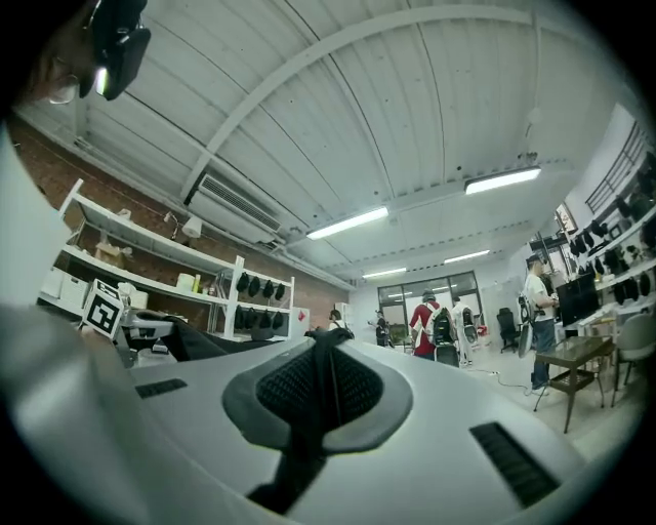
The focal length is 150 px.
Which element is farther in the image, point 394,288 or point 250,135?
point 394,288

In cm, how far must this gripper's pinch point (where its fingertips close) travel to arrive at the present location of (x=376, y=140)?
187.5

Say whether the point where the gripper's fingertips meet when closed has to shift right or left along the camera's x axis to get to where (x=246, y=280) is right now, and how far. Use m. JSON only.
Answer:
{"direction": "left", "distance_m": 0.972}

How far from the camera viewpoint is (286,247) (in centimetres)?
308.9

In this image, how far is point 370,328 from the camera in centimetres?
491.8

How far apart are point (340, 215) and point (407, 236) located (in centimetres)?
163.2

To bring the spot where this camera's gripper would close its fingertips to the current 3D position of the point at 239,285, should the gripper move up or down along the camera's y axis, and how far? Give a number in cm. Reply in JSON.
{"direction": "down", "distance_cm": 26.1}

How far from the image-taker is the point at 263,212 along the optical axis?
6.937 feet

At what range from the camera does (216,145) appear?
1.127 m

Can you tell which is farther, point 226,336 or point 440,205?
point 440,205

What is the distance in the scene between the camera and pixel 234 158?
148.2 cm

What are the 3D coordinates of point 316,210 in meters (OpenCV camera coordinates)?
(-0.147, -0.784, 2.421)

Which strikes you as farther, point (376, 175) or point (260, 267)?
point (260, 267)

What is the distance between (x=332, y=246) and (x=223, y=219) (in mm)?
2315

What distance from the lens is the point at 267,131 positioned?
1.245 m

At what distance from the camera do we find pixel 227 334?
1.464 meters

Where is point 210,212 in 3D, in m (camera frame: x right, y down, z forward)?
(-1.632, -0.667, 1.871)

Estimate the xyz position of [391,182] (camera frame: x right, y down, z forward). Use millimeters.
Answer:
(870, -1030, 1848)

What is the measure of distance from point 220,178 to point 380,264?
3869 mm

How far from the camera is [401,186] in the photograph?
1.888m

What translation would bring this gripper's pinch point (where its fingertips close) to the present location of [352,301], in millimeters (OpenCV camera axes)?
(988, 1507, 5452)

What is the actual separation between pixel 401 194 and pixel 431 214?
0.859 meters

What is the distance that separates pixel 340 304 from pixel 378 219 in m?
3.188

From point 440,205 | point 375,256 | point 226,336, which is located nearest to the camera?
point 226,336

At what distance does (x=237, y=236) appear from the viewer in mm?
2452

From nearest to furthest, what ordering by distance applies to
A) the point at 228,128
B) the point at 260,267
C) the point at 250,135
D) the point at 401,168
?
the point at 228,128 < the point at 250,135 < the point at 401,168 < the point at 260,267

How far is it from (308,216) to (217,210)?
1393 mm
